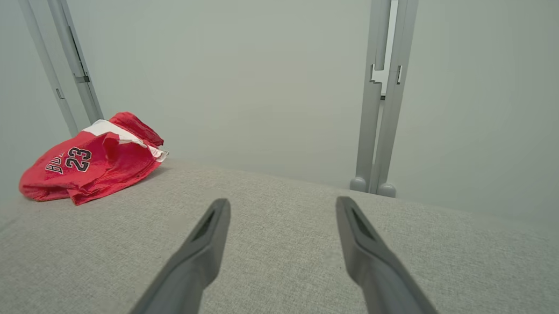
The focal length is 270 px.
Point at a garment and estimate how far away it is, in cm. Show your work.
Location: (101, 161)
Opposite edges: (36, 200), (152, 130)
Size in pixels = √((152 − 36)² + (200 − 130)²) = 135 px
Physical size ≈ 22.3 cm
Depth = focal length × physical size / size in pixels = 270 × 22.3 / 135 = 44.6 cm
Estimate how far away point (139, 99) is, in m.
0.91
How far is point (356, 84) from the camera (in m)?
0.58
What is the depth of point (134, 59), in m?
0.84
